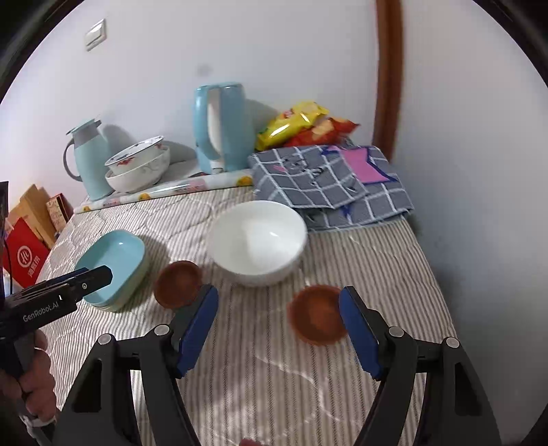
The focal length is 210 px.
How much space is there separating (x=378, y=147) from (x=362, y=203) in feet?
1.120

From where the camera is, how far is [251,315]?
0.793ft

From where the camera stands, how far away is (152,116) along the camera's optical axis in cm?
46.2

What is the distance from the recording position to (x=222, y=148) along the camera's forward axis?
40.6 centimetres

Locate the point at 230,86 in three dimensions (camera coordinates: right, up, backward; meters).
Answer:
(-0.097, 0.299, -0.347)

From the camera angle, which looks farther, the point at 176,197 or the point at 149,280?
the point at 176,197

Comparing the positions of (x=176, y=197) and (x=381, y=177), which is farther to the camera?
(x=176, y=197)

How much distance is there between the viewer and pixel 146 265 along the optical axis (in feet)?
0.898

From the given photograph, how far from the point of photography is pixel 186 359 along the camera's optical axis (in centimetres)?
6.5

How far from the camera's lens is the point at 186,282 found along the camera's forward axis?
0.877 feet

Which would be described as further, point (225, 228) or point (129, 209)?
point (129, 209)

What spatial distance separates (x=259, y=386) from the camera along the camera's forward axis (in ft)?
0.598

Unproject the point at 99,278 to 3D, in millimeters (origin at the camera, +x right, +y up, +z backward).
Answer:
(-163, -40, -139)

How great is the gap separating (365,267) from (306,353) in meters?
0.146

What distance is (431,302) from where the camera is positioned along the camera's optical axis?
0.747 feet

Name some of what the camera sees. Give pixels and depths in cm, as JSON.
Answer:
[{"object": "small brown bowl", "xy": [319, 319], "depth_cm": 22.5}]

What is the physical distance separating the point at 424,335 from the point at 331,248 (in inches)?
7.31

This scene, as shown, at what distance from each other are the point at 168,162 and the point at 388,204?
20.40 inches
